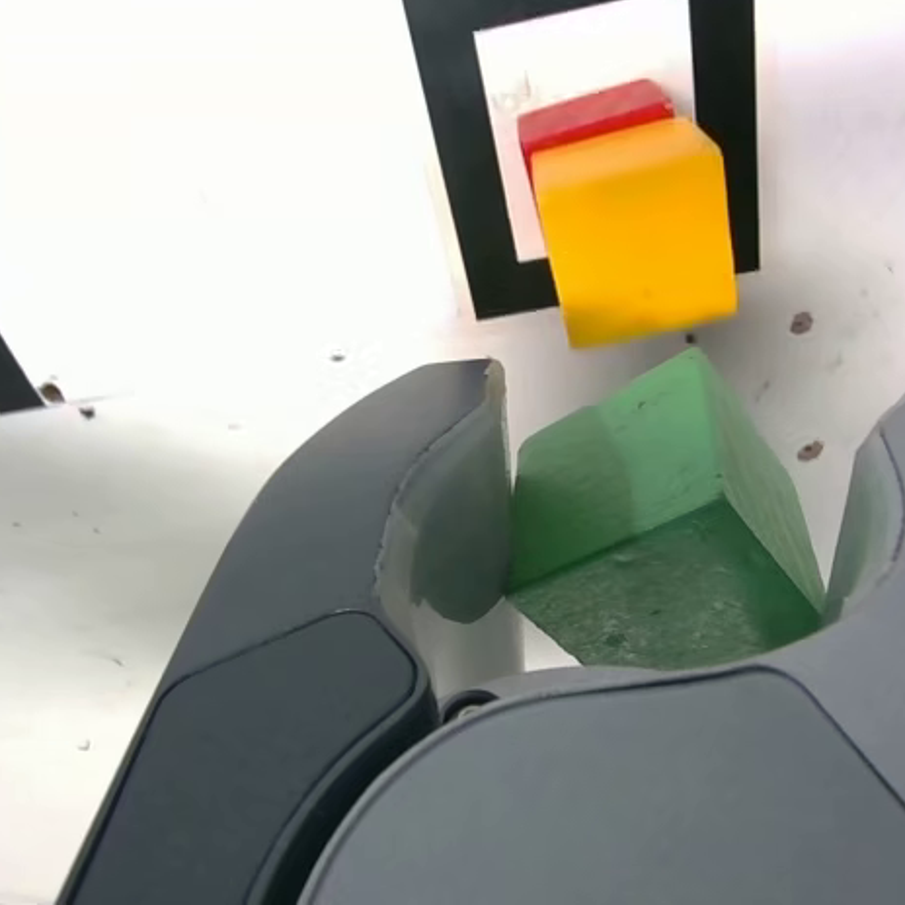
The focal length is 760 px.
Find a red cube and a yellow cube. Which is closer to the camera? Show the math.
Red cube: at (588, 116), depth ≈ 20.2 cm
Yellow cube: at (634, 235), depth ≈ 16.6 cm
Compare the depths: 16.6 < 20.2
Answer: yellow cube
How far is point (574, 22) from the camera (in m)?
0.216
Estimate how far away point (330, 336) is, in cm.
27.1
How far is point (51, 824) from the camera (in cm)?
44.4
